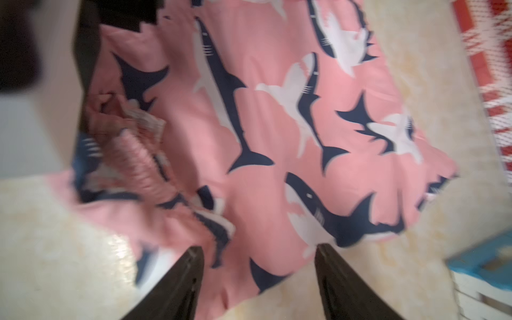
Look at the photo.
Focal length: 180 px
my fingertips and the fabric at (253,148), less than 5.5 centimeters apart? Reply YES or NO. NO.
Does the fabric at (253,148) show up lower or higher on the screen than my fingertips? Higher.
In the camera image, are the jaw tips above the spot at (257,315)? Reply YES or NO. YES.
